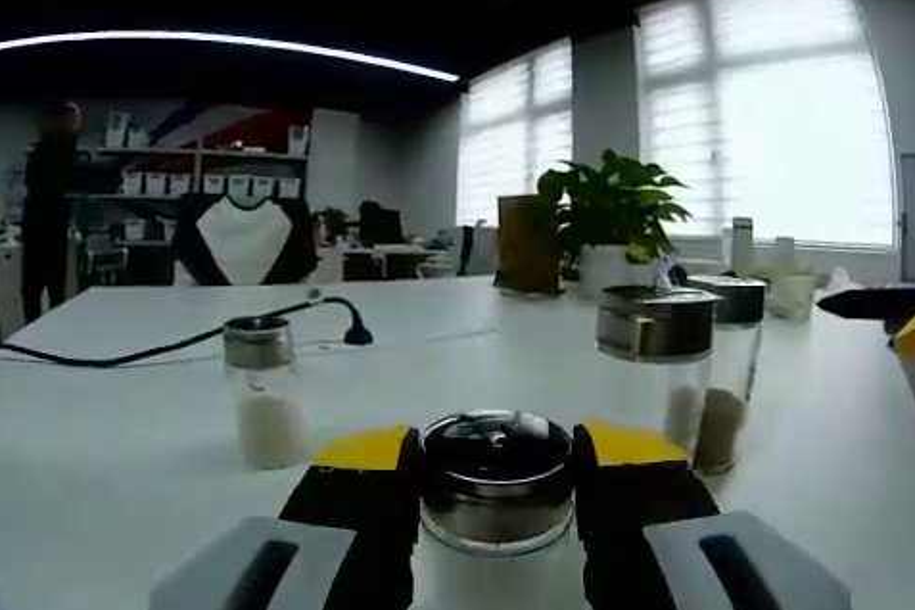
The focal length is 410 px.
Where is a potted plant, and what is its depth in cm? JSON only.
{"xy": [612, 208], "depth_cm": 92.3}
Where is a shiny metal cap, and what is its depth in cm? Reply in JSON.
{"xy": [647, 323], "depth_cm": 15.3}
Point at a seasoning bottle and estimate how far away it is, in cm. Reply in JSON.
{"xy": [259, 351], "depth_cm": 19.4}
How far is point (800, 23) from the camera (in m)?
1.698
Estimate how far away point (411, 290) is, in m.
1.010
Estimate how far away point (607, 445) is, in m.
0.088
